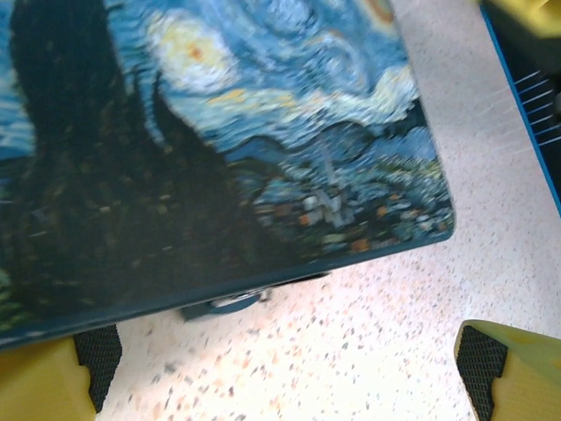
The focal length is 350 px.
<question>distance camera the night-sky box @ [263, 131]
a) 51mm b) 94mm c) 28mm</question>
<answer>b</answer>
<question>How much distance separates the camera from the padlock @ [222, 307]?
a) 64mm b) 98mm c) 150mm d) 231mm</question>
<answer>c</answer>
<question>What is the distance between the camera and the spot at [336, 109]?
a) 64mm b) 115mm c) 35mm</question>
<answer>b</answer>
